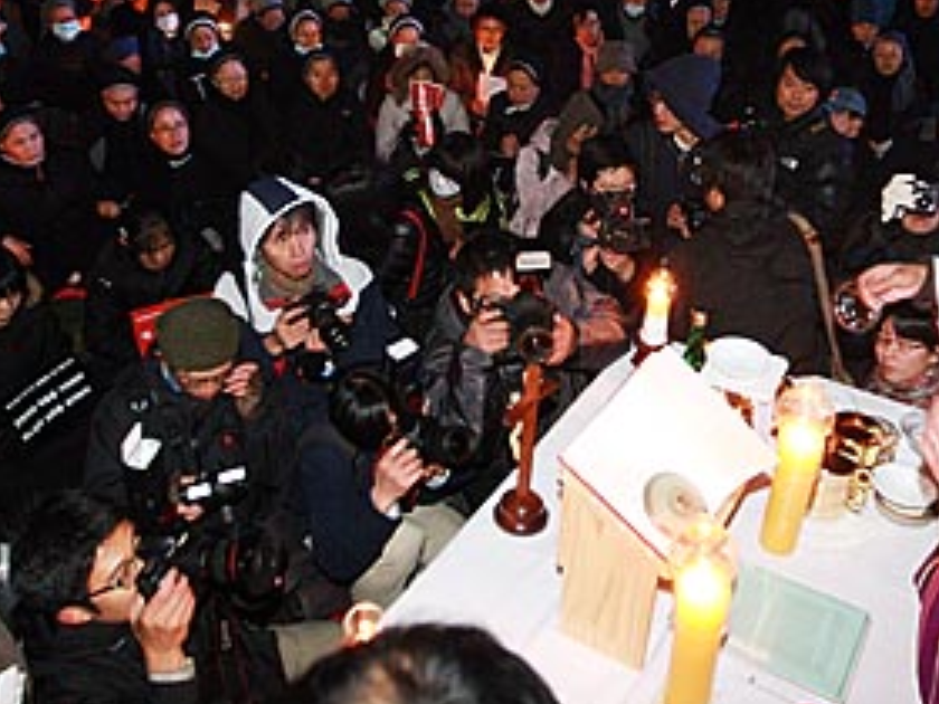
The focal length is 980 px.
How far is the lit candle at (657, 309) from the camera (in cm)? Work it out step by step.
Edge pixels: (664, 266), (650, 351)
Actual span ≈ 23.9 cm
Span in pixels = √((664 - 650)² + (351 - 266)²) = 86 px
Distance = focal length · actual span / span in pixels = 980 · 23.9 / 86 = 272.3 cm
